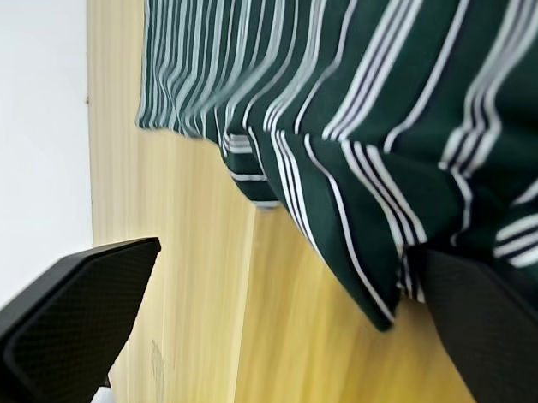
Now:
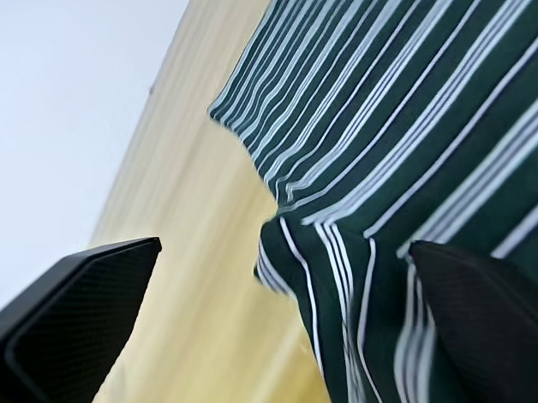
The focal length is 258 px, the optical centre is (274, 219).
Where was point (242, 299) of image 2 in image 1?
[213, 256]
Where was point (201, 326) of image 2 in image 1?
[193, 291]
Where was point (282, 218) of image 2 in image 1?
moved
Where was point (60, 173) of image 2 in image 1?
[29, 214]
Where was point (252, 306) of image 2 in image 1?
[221, 259]
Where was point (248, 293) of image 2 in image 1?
[216, 250]
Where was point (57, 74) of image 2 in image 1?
out of view
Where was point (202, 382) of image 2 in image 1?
[207, 332]
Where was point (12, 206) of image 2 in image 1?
out of view
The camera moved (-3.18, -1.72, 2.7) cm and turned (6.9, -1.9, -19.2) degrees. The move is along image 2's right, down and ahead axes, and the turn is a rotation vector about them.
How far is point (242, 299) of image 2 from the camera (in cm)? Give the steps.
Match in image 1: (213, 256)
Lens distortion: small
Without the rotation = (213, 256) rotated by (-6.9, 1.9, 19.2) degrees = (207, 266)
Disparity in x = 207 − 242 = -35 px
Pixels from centre = 207 − 274 = -67 px
Depth = (focal length × move right − pixels from centre × move ahead) ÷ disparity = (258 × (-3.18) − (-67) × 2.7) ÷ (-35) = (-820.44 − (-180.9)) ÷ (-35) = -639.54 ÷ (-35) = 18.3 cm
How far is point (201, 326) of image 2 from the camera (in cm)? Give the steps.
Match in image 1: (193, 291)
Lens distortion: small
Without the rotation = (193, 291) rotated by (-6.9, 1.9, 19.2) degrees = (175, 294)
Disparity in y = 294 − 326 = -32 px
Pixels from centre = 294 − 219 = 75 px
Depth = (focal length × move down − pixels from centre × move ahead) ÷ disparity = (258 × (-1.72) − 75 × 2.7) ÷ (-32) = (-443.76 − 202.5) ÷ (-32) = -646.26 ÷ (-32) = 20.2 cm
